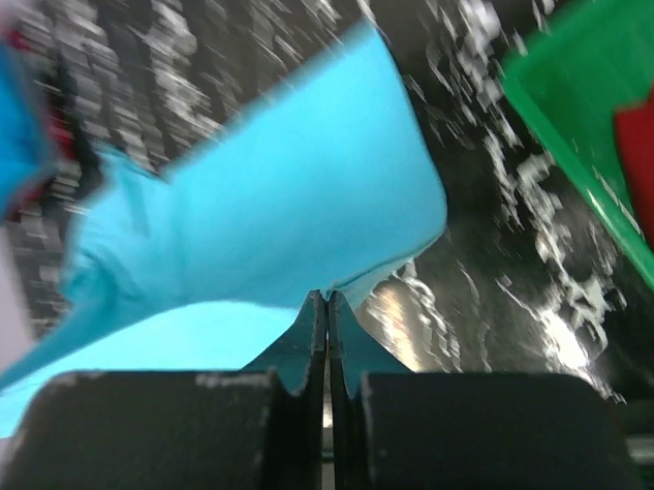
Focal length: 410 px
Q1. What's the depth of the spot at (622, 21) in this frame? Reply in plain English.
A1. The picture puts the spot at (622, 21) at a depth of 29.5 cm.

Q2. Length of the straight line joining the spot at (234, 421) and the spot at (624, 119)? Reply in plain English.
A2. Measured in 3D, the distance from the spot at (234, 421) to the spot at (624, 119) is 37.8 cm.

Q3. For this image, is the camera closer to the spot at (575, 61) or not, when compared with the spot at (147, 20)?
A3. yes

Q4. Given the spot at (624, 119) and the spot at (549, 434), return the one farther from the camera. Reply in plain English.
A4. As for the spot at (624, 119) and the spot at (549, 434), the farther away is the spot at (624, 119).

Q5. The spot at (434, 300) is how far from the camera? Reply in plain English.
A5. The depth of the spot at (434, 300) is 39.8 cm.

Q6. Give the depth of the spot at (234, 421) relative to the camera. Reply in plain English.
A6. The spot at (234, 421) sits 3.2 cm from the camera.

